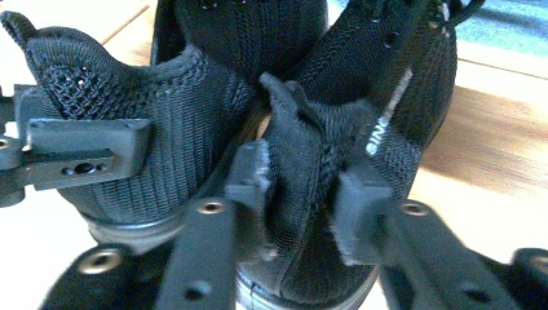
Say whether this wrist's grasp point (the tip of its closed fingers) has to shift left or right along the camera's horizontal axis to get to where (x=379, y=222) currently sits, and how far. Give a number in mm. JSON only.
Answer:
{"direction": "right", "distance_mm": 18}

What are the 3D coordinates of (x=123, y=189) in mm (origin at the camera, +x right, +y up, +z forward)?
(-63, -15, 118)

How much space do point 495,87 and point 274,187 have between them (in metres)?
0.233

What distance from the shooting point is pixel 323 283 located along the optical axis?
91 millimetres

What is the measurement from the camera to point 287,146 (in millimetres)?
85

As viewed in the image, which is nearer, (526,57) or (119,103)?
(119,103)

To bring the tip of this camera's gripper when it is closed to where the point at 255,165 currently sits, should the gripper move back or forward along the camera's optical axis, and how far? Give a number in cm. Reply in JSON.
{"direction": "back", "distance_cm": 2.6}

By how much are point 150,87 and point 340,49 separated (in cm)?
11.8

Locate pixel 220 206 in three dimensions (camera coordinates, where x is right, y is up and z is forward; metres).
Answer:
(-0.013, -0.013, 0.071)

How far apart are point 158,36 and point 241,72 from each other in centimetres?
4.6

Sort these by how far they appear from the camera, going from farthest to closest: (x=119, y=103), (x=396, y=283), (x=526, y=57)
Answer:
(x=526, y=57) → (x=119, y=103) → (x=396, y=283)

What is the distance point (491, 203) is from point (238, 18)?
0.191 meters

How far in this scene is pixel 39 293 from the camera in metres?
0.171

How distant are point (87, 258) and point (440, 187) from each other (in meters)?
0.193

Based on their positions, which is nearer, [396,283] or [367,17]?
[396,283]

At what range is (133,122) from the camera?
0.108 m

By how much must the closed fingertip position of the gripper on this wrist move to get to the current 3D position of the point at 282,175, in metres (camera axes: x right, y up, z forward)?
(-0.006, 0.000, -0.027)

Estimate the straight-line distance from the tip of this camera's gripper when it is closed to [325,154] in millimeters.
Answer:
34

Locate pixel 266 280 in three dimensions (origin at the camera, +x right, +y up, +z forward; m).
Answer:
(-0.002, -0.040, 0.089)

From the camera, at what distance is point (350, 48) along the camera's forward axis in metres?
0.176

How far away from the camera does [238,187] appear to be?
76mm

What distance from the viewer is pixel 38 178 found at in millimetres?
87

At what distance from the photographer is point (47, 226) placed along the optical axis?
0.192 meters

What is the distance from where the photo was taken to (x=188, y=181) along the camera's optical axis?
0.437 ft

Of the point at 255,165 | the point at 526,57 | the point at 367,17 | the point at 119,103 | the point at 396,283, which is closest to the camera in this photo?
the point at 396,283

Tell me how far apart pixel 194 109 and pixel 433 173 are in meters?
0.160
